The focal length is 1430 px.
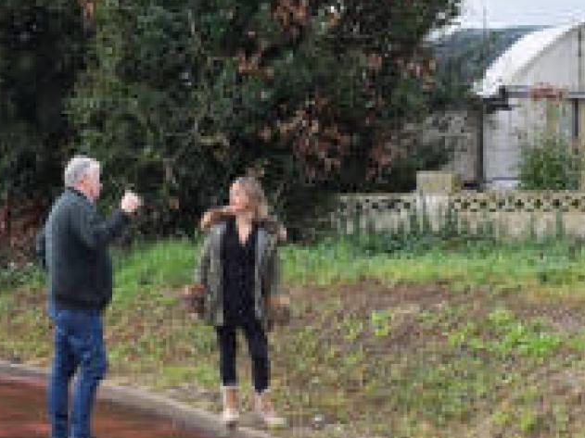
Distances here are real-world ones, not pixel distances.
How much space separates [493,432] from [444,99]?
11255 mm

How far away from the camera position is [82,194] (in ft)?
32.6

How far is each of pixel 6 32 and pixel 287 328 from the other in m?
8.75

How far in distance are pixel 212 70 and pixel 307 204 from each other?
206 cm

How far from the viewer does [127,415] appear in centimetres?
1214

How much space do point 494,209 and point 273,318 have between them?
22.5ft

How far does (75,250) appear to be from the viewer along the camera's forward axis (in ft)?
32.2

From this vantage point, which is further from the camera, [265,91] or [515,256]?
[265,91]

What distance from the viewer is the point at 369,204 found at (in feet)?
58.1

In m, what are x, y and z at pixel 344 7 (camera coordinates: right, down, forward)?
(0.65, -2.65, 17.91)

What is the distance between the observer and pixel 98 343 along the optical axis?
32.8 ft

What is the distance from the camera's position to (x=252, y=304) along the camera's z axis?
417 inches

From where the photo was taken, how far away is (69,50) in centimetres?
2037

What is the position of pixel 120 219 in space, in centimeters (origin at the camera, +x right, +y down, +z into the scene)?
(-115, 0, 945)

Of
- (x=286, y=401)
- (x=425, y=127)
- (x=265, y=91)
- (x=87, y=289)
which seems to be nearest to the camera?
(x=87, y=289)

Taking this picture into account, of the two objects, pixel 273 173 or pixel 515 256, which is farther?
pixel 273 173

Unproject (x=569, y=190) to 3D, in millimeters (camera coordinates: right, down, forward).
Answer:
(3347, -347, 17322)

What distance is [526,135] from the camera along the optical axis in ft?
64.0

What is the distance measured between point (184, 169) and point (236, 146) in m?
0.71

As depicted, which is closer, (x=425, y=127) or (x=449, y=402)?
(x=449, y=402)

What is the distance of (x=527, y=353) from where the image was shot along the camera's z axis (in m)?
10.6

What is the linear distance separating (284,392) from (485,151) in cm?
1026

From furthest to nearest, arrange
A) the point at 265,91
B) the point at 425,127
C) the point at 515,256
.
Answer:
1. the point at 425,127
2. the point at 265,91
3. the point at 515,256
